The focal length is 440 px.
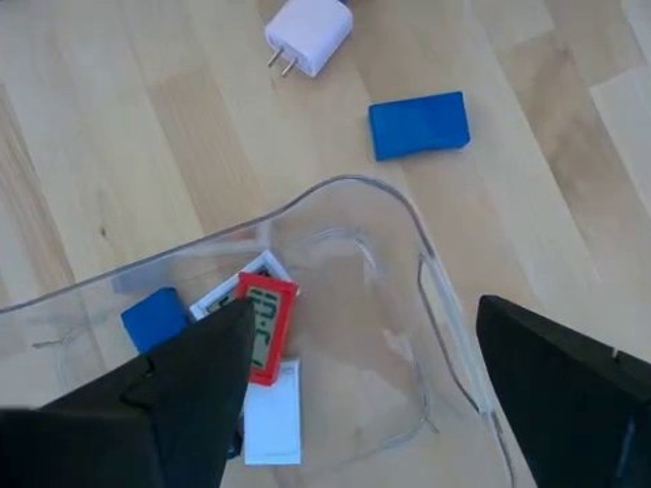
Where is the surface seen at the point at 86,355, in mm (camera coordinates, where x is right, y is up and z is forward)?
(-163, -76, 300)

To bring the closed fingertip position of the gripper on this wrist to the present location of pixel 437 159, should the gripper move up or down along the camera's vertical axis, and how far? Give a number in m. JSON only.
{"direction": "up", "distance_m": 0.076}

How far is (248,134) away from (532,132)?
19.6 centimetres

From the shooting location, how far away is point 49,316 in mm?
303

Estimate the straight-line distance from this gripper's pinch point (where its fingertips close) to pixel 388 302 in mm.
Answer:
191

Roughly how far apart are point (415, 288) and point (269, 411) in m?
0.123

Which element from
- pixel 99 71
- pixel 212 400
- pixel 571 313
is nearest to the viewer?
pixel 212 400

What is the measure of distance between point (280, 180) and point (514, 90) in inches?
6.89

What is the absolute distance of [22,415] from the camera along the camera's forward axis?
0.037 meters

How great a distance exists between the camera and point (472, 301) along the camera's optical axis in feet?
0.967

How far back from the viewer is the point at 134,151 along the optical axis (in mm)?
309

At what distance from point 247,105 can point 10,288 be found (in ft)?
0.683

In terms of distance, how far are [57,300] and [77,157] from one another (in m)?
0.100

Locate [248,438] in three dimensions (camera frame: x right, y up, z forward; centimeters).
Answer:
(-4.7, -12.0, 27.1)

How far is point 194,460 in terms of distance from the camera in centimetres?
7.1

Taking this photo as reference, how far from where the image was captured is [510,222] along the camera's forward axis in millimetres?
297

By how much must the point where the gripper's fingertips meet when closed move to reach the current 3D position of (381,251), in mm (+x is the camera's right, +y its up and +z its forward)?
(26, 13, 190)

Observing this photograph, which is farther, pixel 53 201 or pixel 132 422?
pixel 53 201

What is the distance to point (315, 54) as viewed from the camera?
0.934 feet

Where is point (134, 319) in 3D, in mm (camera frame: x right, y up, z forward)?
(-121, -48, 280)

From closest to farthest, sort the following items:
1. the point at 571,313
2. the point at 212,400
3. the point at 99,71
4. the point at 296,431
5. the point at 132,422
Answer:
the point at 132,422, the point at 212,400, the point at 296,431, the point at 571,313, the point at 99,71

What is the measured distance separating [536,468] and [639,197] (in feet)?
0.933

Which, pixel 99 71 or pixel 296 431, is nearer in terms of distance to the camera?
pixel 296 431

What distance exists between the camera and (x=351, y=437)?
29.1 centimetres

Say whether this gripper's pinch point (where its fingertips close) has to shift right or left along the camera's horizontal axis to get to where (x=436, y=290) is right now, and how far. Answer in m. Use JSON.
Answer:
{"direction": "right", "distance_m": 0.063}

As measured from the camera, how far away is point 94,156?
1.016ft

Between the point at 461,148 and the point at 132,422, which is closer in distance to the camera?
the point at 132,422
